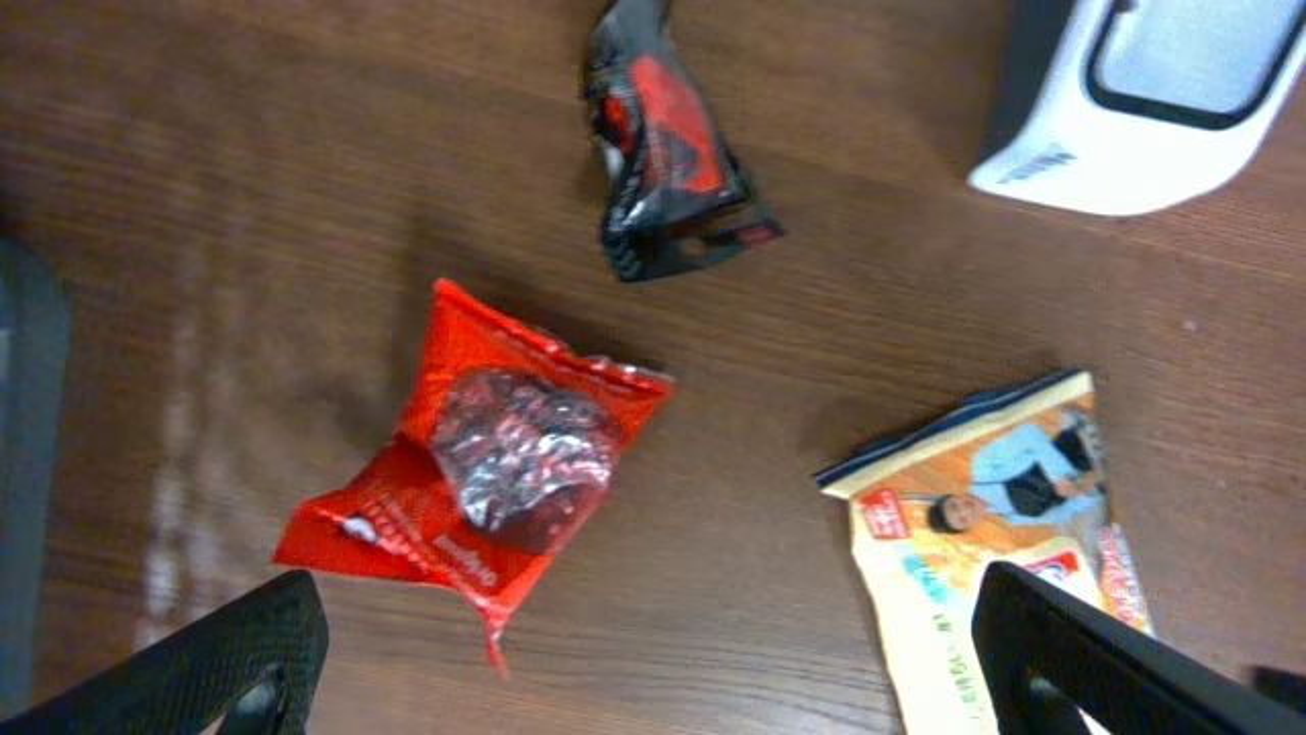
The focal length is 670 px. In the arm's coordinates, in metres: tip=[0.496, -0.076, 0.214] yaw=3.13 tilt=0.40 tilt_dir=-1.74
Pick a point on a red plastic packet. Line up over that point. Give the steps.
Red plastic packet: pixel (392, 529)
Spot straight below the gripper: (622, 416)
Offset right in the picture ≈ -0.092 m
Offset up in the picture ≈ -0.042 m
Picture right, in the arm's axes = (cos(yaw), sin(yaw)) = (cos(3.13), sin(3.13)) = (-1.000, 0.012)
Picture up, in the arm's axes = (-sin(yaw), cos(yaw)) = (-0.012, -1.000)
Move = offset right × picture right + offset up × picture up = -0.092 × (-1.000, 0.012) + (-0.042) × (-0.012, -1.000) = (0.093, 0.041) m
Goal = tip + move = (0.496, -0.076) + (0.093, 0.041) = (0.589, -0.035) m
Length of the move = √(0.093² + 0.041²) = 0.102 m
Already lined up (within 0.02 m)? 0.102 ≥ 0.02, so no
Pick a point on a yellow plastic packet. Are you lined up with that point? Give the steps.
Yellow plastic packet: pixel (972, 493)
Spot straight below the gripper: (622, 416)
Offset right in the picture ≈ 0.164 m
Offset up in the picture ≈ -0.037 m
Picture right, in the arm's axes = (cos(yaw), sin(yaw)) = (cos(3.13), sin(3.13)) = (-1.000, 0.012)
Picture up, in the arm's axes = (-sin(yaw), cos(yaw)) = (-0.012, -1.000)
Move = offset right × picture right + offset up × picture up = 0.164 × (-1.000, 0.012) + (-0.037) × (-0.012, -1.000) = (-0.164, 0.039) m
Goal = tip + move = (0.496, -0.076) + (-0.164, 0.039) = (0.332, -0.037) m
Length of the move = √((-0.164)² + 0.039²) = 0.169 m
Lined up (within 0.02 m)? 0.169 ≥ 0.02, so no
